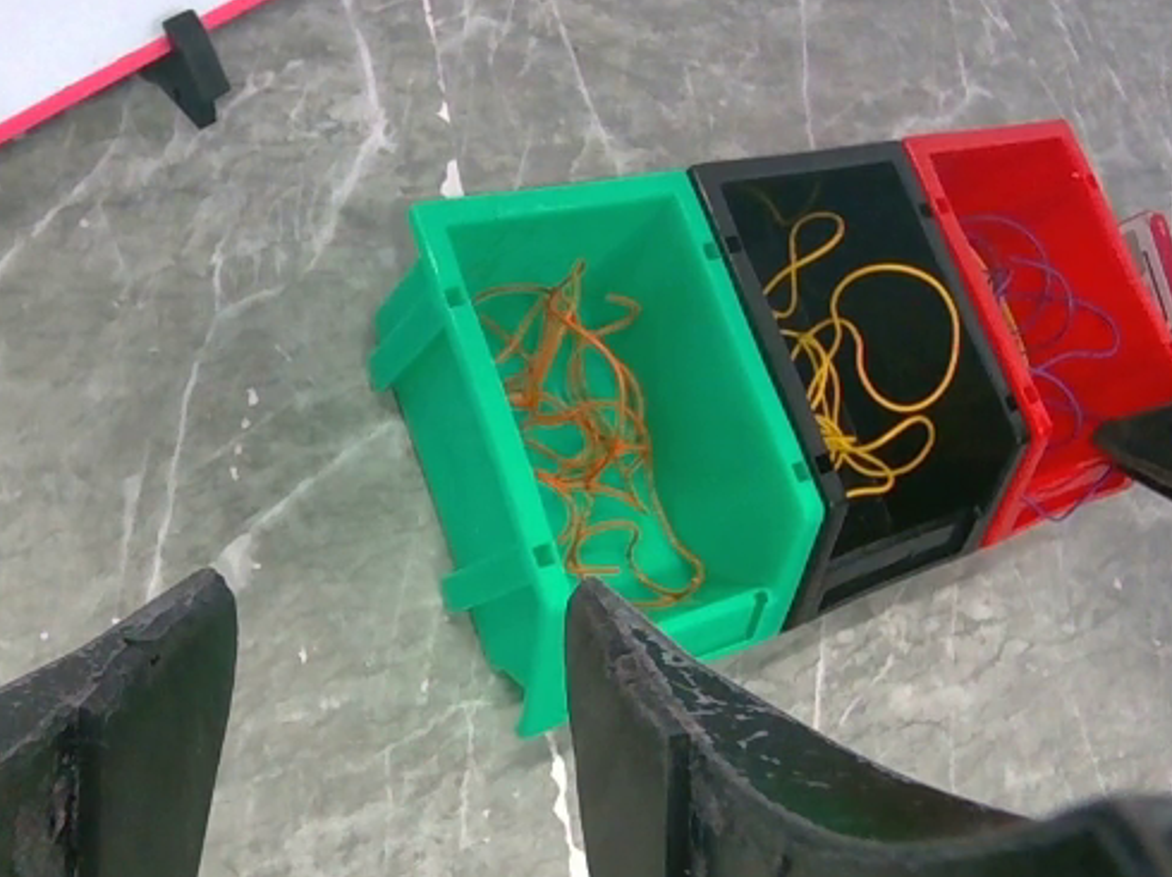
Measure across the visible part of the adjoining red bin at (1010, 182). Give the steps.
Actual size ≈ 17.9 cm
Edges: (1020, 125), (1094, 498)
Apparent size = √((1094 − 1020)² + (498 − 125)²) = 380 px
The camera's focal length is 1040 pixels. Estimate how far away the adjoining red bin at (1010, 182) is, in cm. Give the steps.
Distance = focal length × actual size ÷ apparent size = 1040 × 17.9 ÷ 380 = 49.0 cm
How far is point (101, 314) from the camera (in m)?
0.376
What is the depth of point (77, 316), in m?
0.372
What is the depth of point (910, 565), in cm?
43.8
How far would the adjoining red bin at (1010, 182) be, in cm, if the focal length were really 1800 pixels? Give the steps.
Distance = focal length × actual size ÷ apparent size = 1800 × 17.9 ÷ 380 = 84.8 cm
